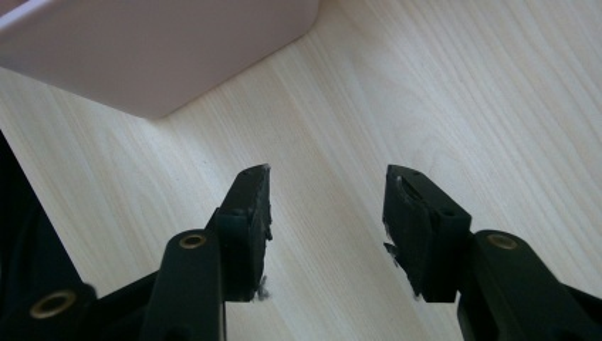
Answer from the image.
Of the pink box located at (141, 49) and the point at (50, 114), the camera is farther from the point at (50, 114).
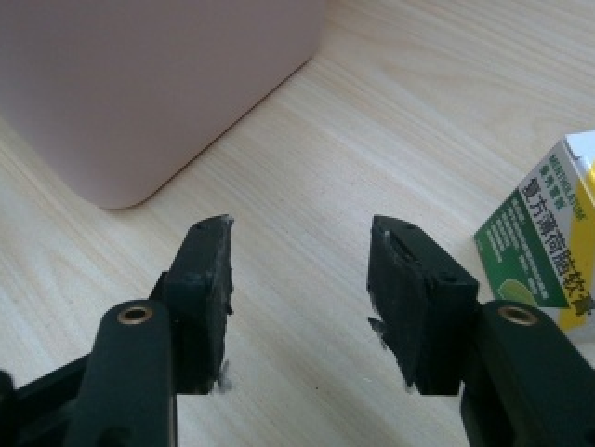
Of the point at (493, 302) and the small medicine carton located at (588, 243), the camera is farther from the small medicine carton located at (588, 243).
